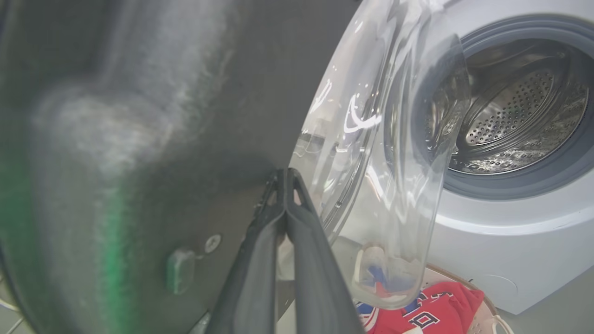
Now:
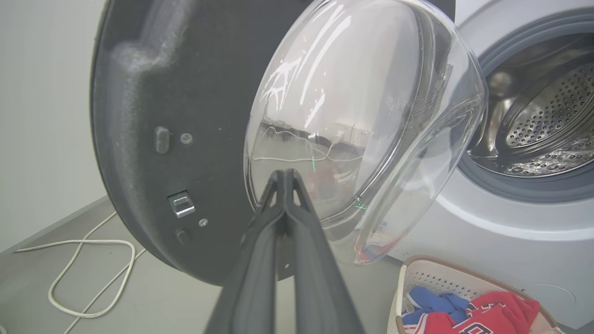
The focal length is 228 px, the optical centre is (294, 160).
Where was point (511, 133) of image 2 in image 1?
[471, 132]
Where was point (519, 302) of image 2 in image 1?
[465, 291]
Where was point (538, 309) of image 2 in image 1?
[482, 298]
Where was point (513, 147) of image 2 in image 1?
[471, 145]
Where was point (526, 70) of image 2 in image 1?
[488, 72]
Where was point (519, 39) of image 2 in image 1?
[476, 40]
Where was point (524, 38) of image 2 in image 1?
[481, 39]
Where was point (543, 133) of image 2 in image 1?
[499, 133]
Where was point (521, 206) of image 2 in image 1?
[472, 201]
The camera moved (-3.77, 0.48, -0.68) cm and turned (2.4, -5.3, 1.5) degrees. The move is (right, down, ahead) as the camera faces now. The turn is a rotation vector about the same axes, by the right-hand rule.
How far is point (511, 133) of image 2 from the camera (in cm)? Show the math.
Same point in image 1: (471, 132)
Lens distortion: too large to triangulate
Depth ~ 70.4 cm
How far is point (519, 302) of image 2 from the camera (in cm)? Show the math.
Same point in image 1: (465, 291)
Lens distortion: too large to triangulate
Depth ~ 43.2 cm
